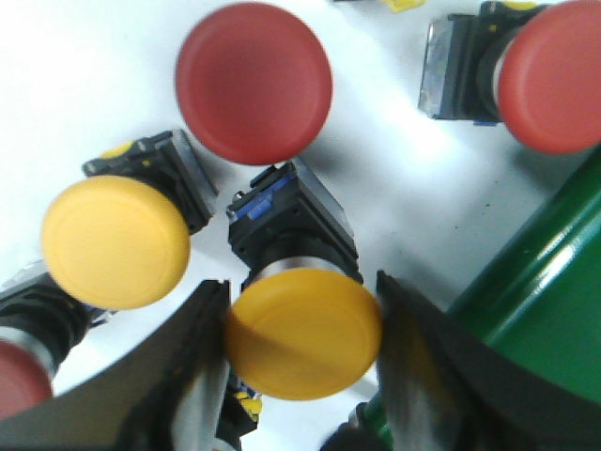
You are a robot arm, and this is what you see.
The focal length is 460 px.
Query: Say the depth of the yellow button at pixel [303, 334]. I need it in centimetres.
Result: Its depth is about 10.8 centimetres.
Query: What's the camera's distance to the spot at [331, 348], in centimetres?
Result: Looks like 11.0 centimetres.
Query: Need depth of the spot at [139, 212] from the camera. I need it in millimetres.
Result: 120 millimetres, roughly.
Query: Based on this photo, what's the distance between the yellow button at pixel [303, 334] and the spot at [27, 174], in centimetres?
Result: Close to 14.5 centimetres.
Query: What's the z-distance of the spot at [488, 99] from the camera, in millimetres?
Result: Maybe 137 millimetres.
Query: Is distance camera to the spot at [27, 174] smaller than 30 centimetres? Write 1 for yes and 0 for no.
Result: 1
